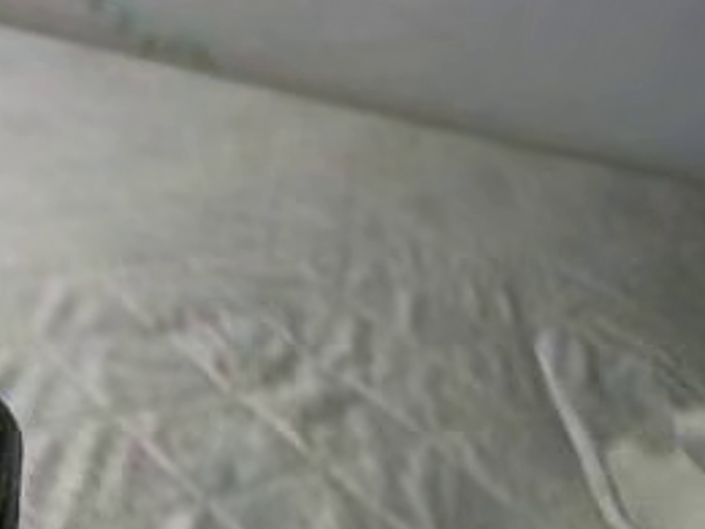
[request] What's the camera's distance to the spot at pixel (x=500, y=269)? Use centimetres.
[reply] 104.4 cm
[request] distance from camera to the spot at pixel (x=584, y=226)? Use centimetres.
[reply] 119.2 cm
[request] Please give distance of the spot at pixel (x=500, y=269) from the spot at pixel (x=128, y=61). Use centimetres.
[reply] 56.0 cm
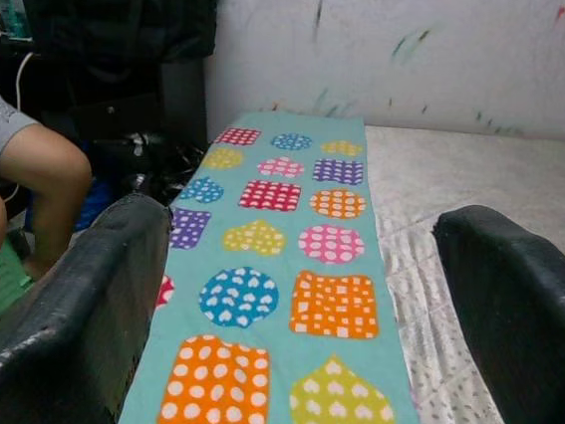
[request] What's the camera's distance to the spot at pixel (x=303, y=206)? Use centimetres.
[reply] 87.5 cm
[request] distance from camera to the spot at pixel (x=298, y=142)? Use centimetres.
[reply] 117.8 cm
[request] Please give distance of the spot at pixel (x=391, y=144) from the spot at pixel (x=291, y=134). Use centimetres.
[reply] 30.4 cm
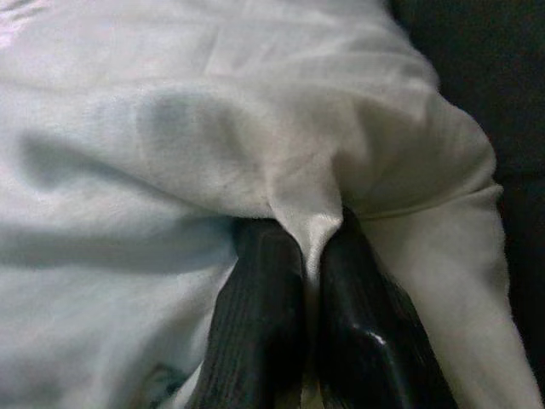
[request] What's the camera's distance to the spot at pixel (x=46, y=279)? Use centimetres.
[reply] 8.9 cm
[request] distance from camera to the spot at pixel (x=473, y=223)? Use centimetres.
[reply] 11.6 cm
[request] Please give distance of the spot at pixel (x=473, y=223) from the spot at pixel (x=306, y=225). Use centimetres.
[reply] 7.4 cm
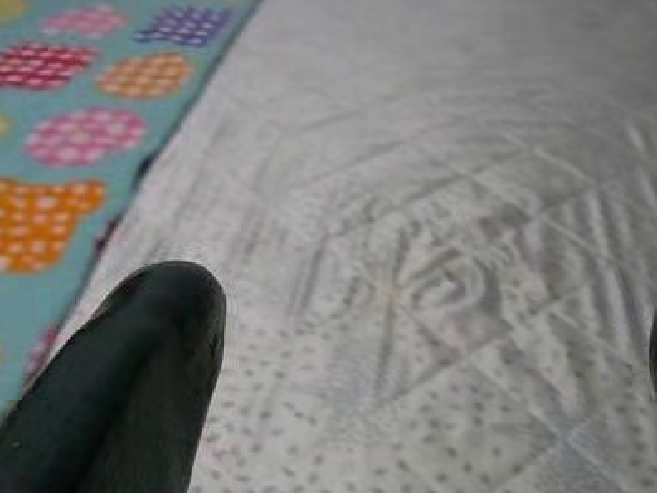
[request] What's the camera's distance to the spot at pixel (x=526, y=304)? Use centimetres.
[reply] 54.9 cm
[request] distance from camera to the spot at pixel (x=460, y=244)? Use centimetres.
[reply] 61.5 cm
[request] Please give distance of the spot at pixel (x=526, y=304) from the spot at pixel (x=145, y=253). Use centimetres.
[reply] 33.6 cm
